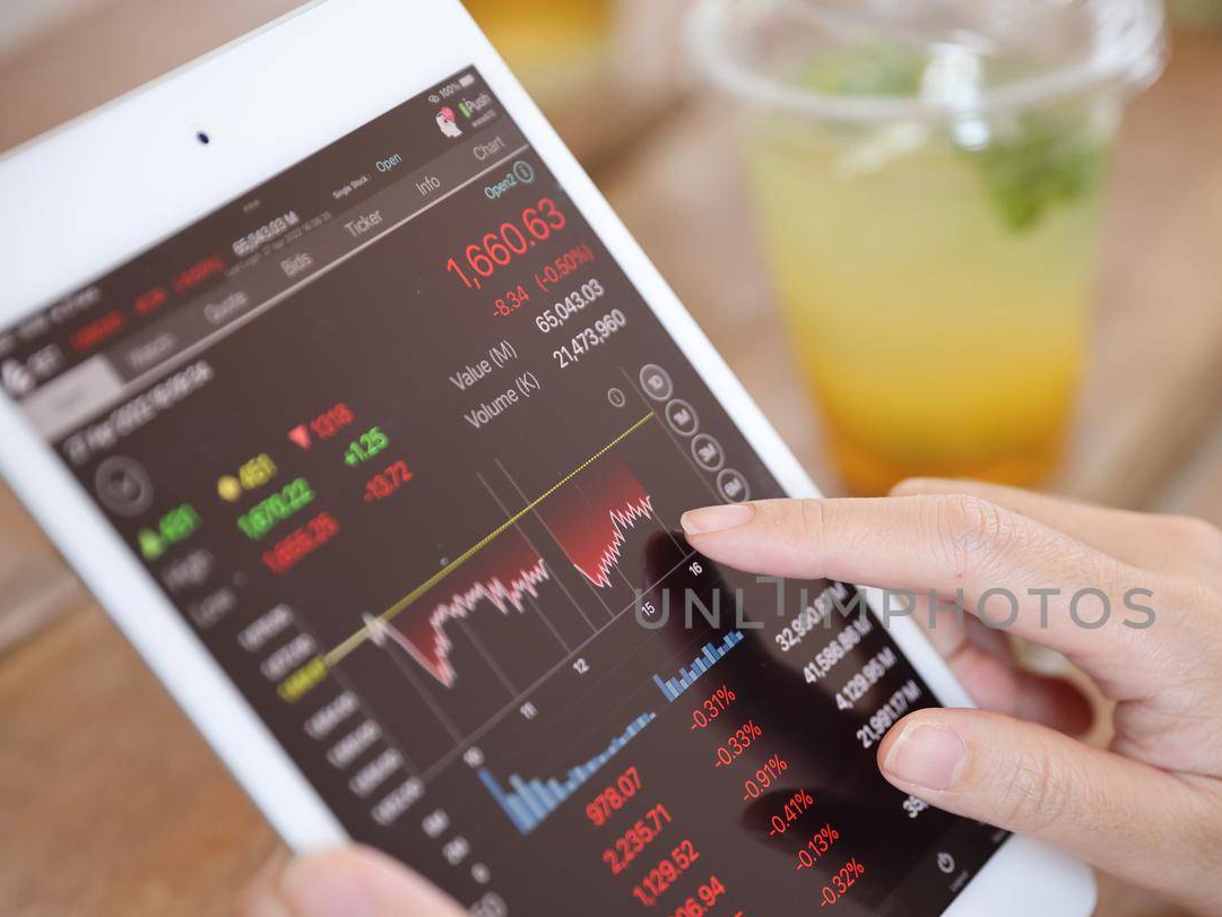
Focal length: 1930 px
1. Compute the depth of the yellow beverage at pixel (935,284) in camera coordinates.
42.5 centimetres.
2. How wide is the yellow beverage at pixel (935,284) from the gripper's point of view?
8.0 centimetres.
